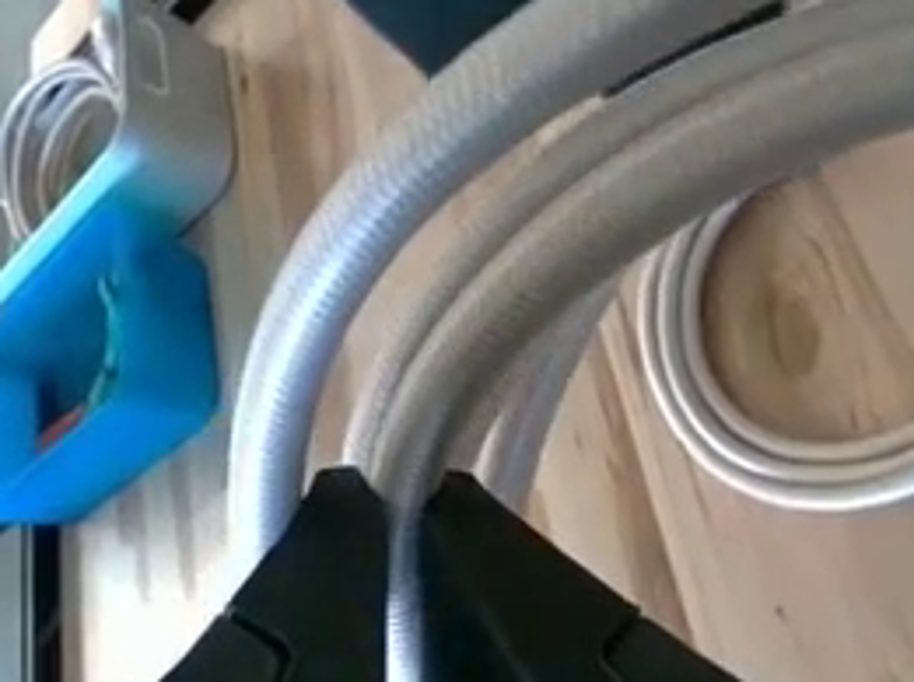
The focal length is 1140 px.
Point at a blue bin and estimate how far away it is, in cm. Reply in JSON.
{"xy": [120, 281], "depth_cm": 60.5}
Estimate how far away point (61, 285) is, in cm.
69.8
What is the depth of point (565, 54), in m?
0.087
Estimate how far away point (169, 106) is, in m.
0.659
